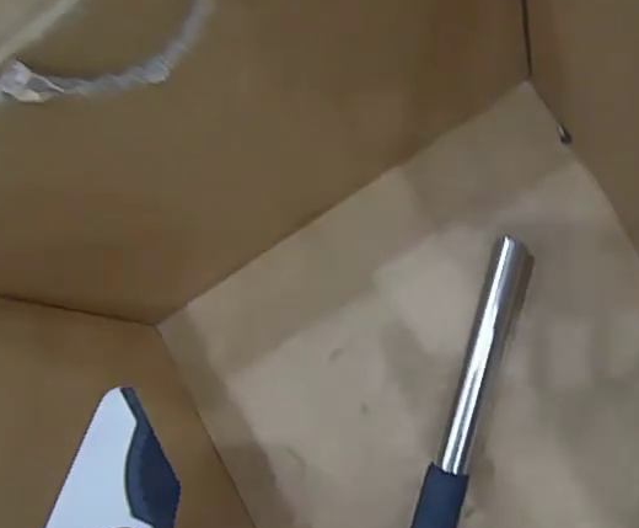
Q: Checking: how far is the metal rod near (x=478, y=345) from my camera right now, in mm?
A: It's 240 mm away.
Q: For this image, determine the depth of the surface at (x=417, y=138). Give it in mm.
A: It's 272 mm away.
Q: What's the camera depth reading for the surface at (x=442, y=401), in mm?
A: The depth is 258 mm.
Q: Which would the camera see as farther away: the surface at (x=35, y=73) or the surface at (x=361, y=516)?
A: The surface at (x=361, y=516) is the more distant one.
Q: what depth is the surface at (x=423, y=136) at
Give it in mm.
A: About 273 mm.
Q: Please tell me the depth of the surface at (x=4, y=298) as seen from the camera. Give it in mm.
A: Around 245 mm.
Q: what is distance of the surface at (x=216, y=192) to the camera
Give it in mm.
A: It's roughly 245 mm from the lens.
